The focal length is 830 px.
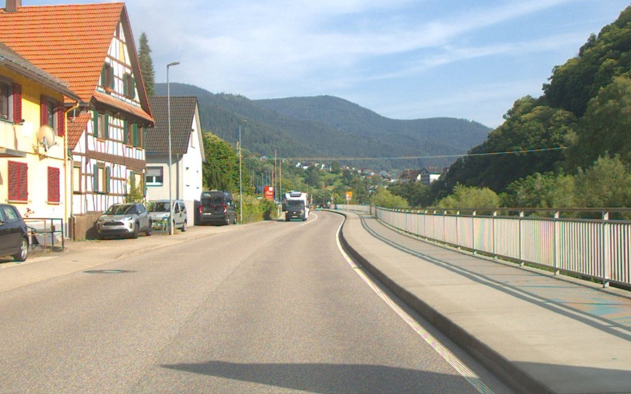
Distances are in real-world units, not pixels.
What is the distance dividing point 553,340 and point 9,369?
5347 mm

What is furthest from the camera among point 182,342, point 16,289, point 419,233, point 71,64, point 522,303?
point 71,64

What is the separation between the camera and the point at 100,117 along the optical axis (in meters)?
39.9

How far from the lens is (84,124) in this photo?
3724 cm

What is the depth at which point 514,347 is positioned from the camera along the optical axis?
8179 mm

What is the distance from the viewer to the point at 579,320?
32.3 feet

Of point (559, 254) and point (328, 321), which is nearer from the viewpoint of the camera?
point (328, 321)

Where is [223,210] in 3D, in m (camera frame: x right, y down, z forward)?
(-6.85, 0.98, 61.82)

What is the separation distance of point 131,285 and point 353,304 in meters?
5.27

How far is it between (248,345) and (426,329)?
8.42ft

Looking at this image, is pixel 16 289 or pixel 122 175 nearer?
pixel 16 289

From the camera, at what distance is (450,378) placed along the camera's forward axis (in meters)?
7.67

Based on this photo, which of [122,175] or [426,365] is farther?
[122,175]

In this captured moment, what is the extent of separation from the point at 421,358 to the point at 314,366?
1276 mm

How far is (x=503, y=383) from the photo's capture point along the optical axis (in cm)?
748

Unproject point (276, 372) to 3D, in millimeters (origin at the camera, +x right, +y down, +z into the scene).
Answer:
(-374, 1607, 7973)

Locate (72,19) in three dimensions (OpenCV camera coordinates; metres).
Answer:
(-12.30, -8.55, 41.91)

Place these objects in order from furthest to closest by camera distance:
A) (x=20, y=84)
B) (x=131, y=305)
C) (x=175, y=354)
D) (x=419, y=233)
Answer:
(x=419, y=233), (x=20, y=84), (x=131, y=305), (x=175, y=354)

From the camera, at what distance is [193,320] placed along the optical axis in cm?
1145

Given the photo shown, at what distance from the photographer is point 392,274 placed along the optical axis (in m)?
17.4

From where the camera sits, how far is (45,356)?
8612 millimetres

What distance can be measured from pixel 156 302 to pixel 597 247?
285 inches

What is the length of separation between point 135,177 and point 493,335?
35881 millimetres
